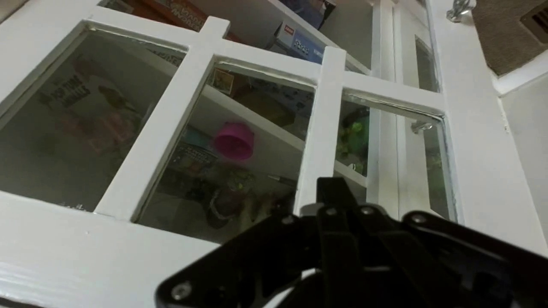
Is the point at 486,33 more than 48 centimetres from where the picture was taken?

yep

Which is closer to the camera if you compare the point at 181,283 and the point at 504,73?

the point at 181,283

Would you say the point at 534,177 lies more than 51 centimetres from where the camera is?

yep

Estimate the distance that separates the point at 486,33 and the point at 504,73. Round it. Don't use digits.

twenty centimetres

